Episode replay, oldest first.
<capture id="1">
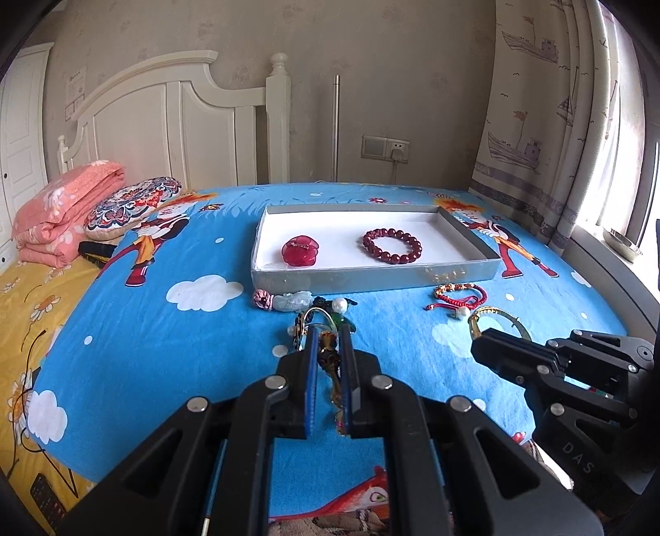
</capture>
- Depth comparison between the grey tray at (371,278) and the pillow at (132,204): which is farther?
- the pillow
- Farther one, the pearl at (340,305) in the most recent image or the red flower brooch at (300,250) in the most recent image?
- the red flower brooch
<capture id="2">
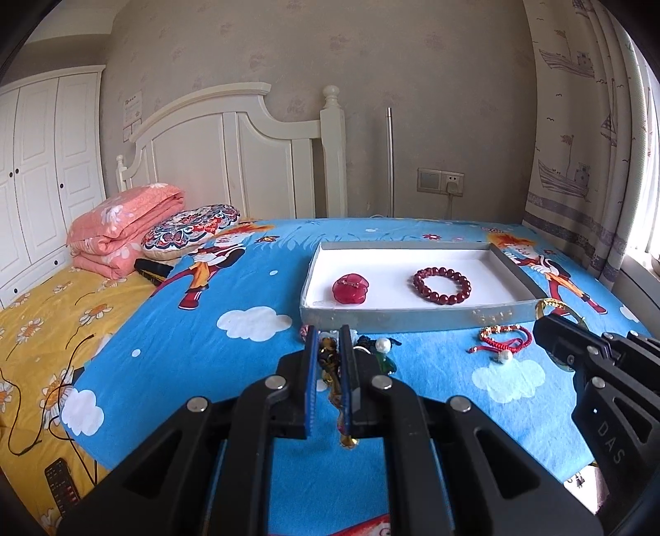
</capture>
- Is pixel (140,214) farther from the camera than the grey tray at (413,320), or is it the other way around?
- pixel (140,214)
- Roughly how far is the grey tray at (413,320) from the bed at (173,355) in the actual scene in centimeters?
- about 24.7 centimetres
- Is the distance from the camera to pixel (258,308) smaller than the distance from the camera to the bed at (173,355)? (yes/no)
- no
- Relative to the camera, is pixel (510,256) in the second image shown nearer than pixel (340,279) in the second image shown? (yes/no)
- no
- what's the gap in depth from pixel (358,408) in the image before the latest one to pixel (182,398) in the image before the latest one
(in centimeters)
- about 7.5 centimetres
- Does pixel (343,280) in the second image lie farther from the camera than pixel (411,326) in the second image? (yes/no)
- yes
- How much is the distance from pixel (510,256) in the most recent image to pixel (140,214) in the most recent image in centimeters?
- about 124.0 centimetres
